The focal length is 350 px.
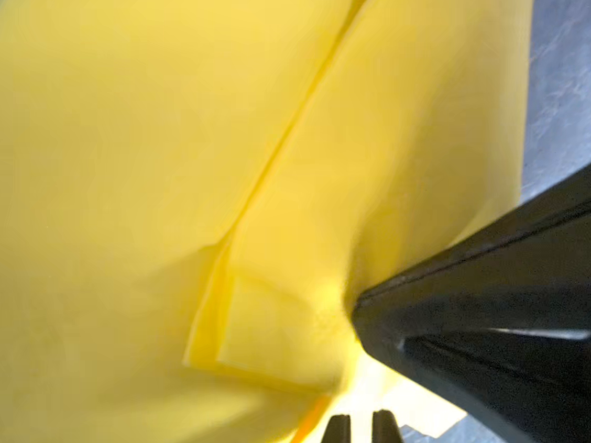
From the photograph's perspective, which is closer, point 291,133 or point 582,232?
point 582,232

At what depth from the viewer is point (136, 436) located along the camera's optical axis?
0.088 m

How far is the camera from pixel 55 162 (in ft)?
0.231

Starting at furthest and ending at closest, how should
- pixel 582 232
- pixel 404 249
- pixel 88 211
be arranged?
pixel 404 249
pixel 88 211
pixel 582 232

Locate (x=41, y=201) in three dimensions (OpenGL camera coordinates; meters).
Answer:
(-0.044, 0.003, -0.071)

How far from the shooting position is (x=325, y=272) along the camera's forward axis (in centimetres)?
9.4

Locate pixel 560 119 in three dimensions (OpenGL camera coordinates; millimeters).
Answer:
(99, 36, -119)

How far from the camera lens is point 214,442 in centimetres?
9.5

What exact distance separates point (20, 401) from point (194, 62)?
7.1cm

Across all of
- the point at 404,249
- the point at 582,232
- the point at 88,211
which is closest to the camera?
the point at 582,232

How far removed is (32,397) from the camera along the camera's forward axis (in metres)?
0.079

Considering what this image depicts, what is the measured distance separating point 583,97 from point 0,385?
186 mm

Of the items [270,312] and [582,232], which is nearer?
[582,232]

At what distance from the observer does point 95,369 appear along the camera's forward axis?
81 mm

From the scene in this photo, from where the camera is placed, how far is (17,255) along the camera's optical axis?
0.237 ft

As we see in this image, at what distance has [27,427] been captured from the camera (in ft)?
0.262

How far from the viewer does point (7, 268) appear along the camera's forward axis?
0.237 feet

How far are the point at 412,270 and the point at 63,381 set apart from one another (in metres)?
0.079

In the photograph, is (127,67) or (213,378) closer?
(127,67)

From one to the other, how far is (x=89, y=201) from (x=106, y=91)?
19 millimetres

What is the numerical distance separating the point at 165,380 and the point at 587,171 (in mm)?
103

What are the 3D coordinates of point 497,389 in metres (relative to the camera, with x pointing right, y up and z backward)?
(0.048, -0.038, -0.076)
